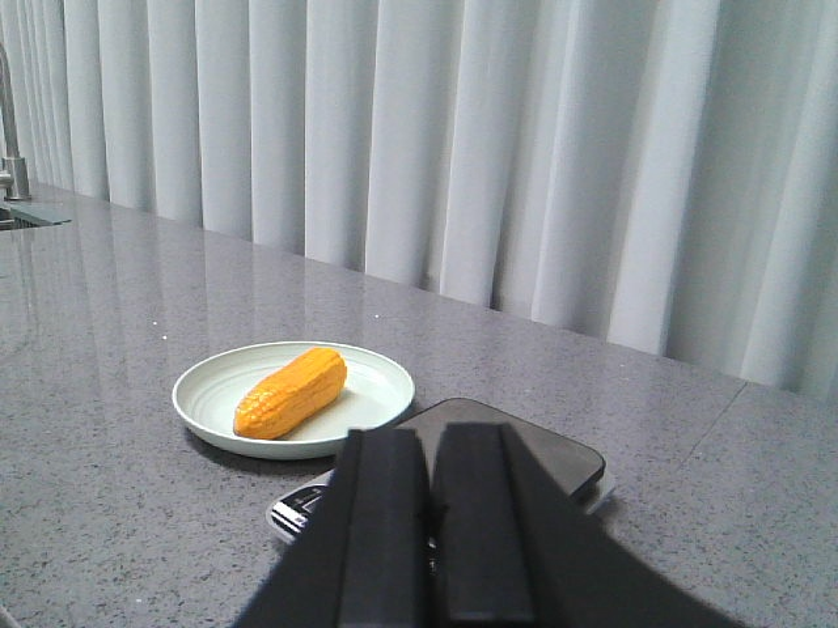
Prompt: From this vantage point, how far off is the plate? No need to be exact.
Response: 589 mm

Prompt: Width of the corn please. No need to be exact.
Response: 46 mm

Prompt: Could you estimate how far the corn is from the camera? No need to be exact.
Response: 529 mm

